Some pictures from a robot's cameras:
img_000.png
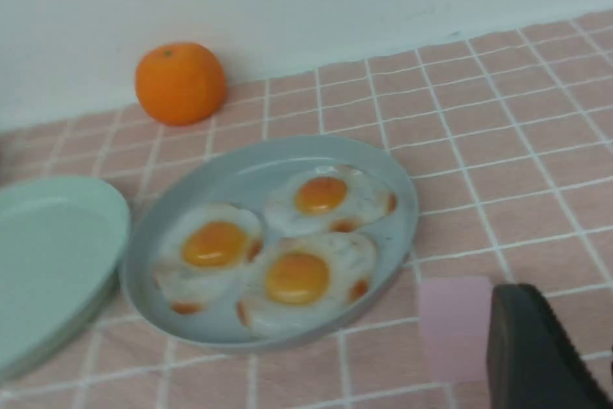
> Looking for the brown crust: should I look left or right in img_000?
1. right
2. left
2. left
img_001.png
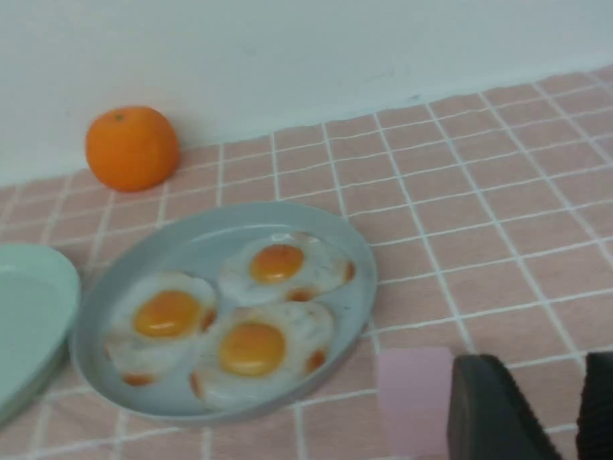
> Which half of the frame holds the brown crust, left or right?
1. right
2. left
2. left
